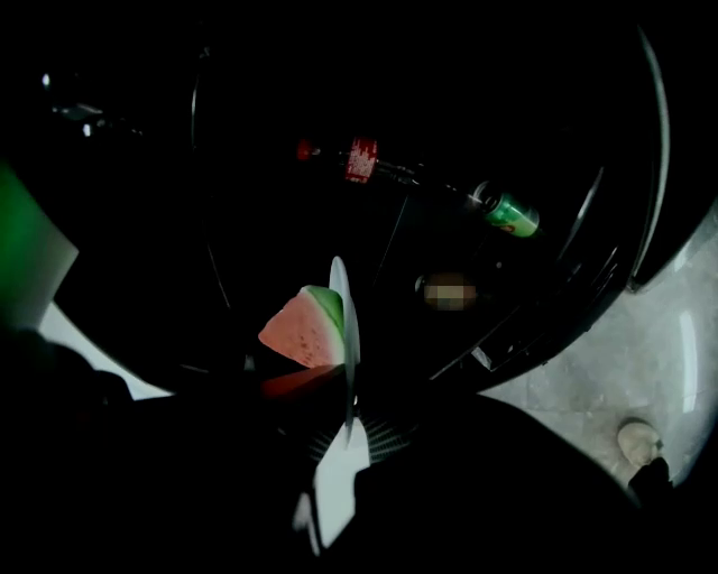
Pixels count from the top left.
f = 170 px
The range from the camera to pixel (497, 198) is 0.16 m.
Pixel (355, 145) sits 0.15 m from the camera.
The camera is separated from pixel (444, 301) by 0.31 m.
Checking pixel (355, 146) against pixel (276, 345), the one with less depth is pixel (276, 345).
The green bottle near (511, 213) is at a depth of 0.16 m.
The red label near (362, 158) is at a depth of 0.16 m.
